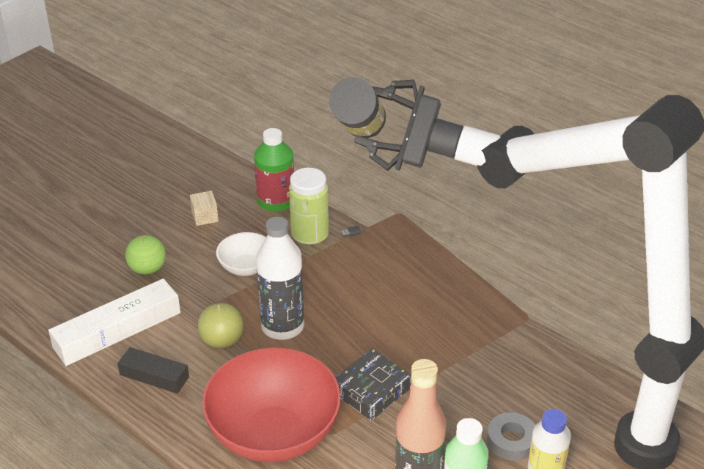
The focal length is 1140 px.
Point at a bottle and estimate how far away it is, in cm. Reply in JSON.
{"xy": [421, 422], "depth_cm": 134.6}
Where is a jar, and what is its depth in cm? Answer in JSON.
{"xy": [309, 206], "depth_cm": 177.3}
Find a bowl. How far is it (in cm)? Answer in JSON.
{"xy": [240, 253], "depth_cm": 180.8}
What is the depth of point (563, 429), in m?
1.430
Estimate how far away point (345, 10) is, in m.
4.156
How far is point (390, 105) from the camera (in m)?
3.694
